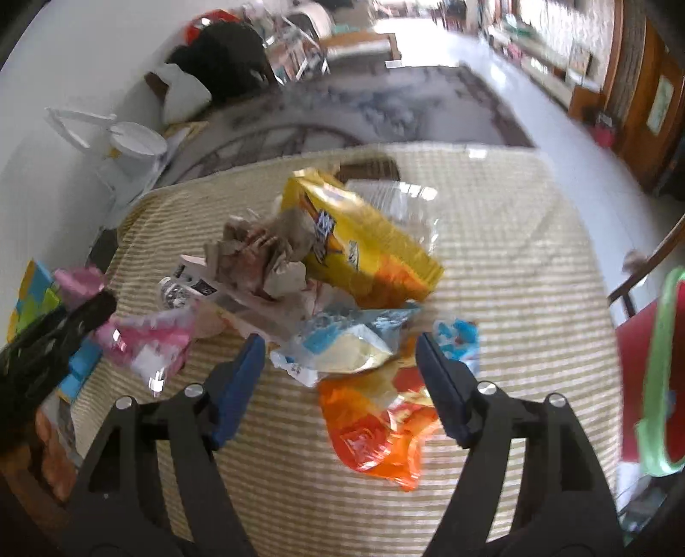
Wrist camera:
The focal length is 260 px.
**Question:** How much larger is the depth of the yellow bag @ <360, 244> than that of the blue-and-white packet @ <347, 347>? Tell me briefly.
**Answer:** Depth difference is 3.6 centimeters.

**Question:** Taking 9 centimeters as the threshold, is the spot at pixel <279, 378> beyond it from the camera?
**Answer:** yes

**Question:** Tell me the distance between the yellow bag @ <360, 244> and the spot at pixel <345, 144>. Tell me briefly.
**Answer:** I get 22.7 centimeters.

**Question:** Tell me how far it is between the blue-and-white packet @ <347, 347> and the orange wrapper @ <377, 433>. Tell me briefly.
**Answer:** Best guess: 6.6 centimeters.

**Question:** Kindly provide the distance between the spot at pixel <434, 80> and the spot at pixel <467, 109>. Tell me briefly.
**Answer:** About 13.2 centimeters.

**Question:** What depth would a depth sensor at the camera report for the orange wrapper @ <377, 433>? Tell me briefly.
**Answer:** 14.3 centimeters.

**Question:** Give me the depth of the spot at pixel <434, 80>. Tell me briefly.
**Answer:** It's about 40.0 centimeters away.

